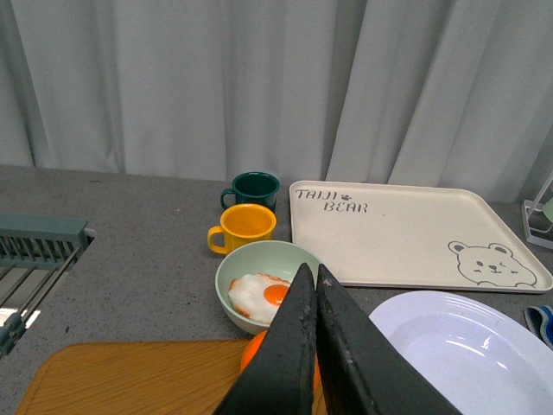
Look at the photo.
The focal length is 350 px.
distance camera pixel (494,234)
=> The camera is 24 in from pixel (494,234).
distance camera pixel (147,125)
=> The camera is 25 in from pixel (147,125).
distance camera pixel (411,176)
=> The camera is 26 in from pixel (411,176).
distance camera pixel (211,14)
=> The camera is 21 in from pixel (211,14).
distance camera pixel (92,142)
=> The camera is 26 in from pixel (92,142).
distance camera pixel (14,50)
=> The camera is 23 in from pixel (14,50).
